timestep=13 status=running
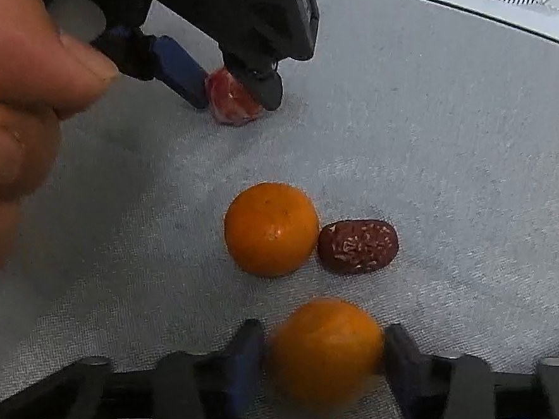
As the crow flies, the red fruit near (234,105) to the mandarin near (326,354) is 5.6 in.
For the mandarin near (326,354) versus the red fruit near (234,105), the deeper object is the red fruit.
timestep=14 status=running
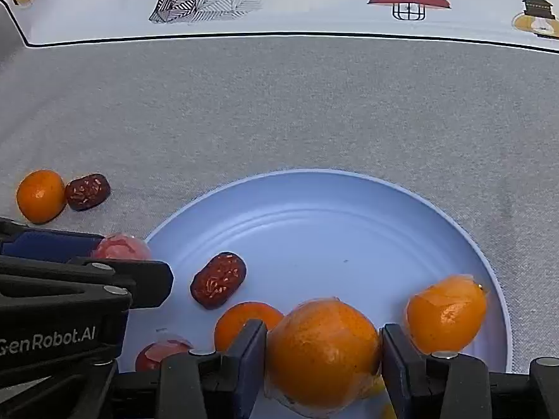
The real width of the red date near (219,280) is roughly 0.8 in.
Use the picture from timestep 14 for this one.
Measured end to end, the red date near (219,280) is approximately 1.3 in.
